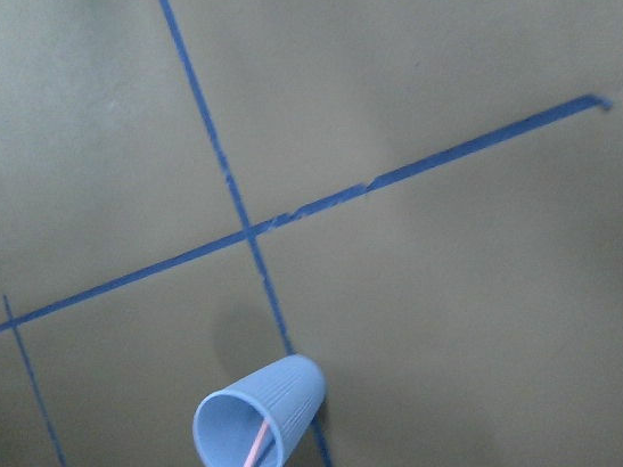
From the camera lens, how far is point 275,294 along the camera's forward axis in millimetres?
504

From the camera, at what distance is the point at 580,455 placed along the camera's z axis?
0.402 metres

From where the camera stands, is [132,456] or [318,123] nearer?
[318,123]

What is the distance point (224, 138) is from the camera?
0.499 m

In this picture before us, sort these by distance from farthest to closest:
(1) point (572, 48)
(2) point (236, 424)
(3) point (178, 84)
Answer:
1. (3) point (178, 84)
2. (2) point (236, 424)
3. (1) point (572, 48)

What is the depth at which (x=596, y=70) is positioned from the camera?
1.161 ft

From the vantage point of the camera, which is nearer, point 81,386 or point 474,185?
point 474,185

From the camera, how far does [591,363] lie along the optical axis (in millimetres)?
388

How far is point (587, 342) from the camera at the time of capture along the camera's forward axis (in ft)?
1.268

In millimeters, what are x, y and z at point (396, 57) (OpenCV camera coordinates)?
(68, -139, 414)

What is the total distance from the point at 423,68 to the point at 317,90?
92mm

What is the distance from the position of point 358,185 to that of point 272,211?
8.9cm

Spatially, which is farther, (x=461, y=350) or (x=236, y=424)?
(x=236, y=424)

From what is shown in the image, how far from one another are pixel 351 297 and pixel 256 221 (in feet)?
0.378

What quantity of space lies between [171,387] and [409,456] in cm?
27.1

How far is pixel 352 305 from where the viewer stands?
18.47 inches

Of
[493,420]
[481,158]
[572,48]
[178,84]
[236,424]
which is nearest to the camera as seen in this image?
[572,48]

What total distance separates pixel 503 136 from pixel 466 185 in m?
0.046

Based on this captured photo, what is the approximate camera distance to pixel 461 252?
16.42 inches

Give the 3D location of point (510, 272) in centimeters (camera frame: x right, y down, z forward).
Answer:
(15.3, 3.0, 40.3)

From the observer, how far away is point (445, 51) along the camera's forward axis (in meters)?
0.396

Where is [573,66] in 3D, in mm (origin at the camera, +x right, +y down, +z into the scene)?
(182, -116, 360)

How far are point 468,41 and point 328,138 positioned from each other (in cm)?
13.5
